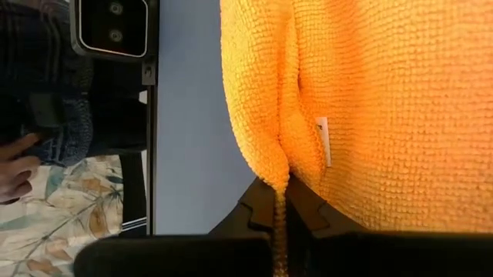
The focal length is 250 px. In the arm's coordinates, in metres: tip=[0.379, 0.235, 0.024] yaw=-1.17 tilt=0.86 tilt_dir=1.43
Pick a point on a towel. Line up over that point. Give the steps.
Towel: at (372, 65)
Going straight down, the gripper lands at: (286, 180)
Gap right in the picture ≈ 0.040 m
Gap up in the picture ≈ 0.043 m
Picture right, in the arm's axes = (cos(yaw), sin(yaw)) = (cos(-1.17), sin(-1.17)) = (0.390, -0.921)
Picture up, in the arm's axes = (-sin(yaw), cos(yaw)) = (0.921, 0.390)
Move = gap right × picture right + gap up × picture up = 0.040 × (0.390, -0.921) + 0.043 × (0.921, 0.390) = (0.055, -0.020) m
Target = tip + move = (0.379, 0.235) + (0.055, -0.020) = (0.434, 0.215) m
Distance to move = √(0.055² + (-0.020)²) = 0.059 m
Lined up before moving (within 0.02 m)? 0.059 ≥ 0.02, so no
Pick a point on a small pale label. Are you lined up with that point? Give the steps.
Small pale label: at (322, 125)
Going straight down, the gripper lands at: (286, 180)
Gap right in the picture ≈ 0.021 m
Gap up in the picture ≈ 0.024 m
Picture right, in the arm's axes = (cos(yaw), sin(yaw)) = (cos(-1.17), sin(-1.17)) = (0.390, -0.921)
Picture up, in the arm's axes = (-sin(yaw), cos(yaw)) = (0.921, 0.390)
Move = gap right × picture right + gap up × picture up = 0.021 × (0.390, -0.921) + 0.024 × (0.921, 0.390) = (0.030, -0.010) m
Target = tip + move = (0.379, 0.235) + (0.030, -0.010) = (0.409, 0.225) m
Distance to move = √(0.030² + (-0.010)²) = 0.032 m
Lined up (within 0.02 m)? 0.032 ≥ 0.02, so no
